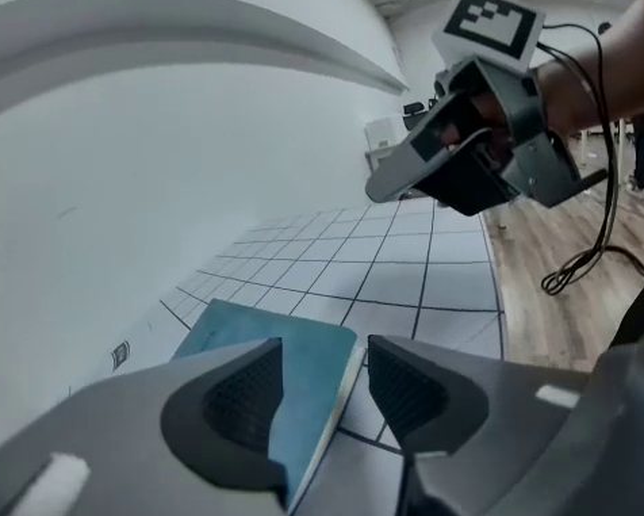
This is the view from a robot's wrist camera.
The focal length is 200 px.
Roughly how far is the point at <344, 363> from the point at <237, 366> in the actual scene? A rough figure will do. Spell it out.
Nine centimetres.
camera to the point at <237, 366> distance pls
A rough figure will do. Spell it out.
Seven centimetres.
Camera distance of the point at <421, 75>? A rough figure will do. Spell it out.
Two hundred sixty-eight centimetres.
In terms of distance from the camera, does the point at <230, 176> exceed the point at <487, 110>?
Yep.
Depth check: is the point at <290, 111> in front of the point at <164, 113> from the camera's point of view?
Nope.
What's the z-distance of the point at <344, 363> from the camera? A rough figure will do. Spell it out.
Fourteen centimetres.
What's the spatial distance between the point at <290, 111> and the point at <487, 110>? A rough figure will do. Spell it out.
Eighty-seven centimetres.
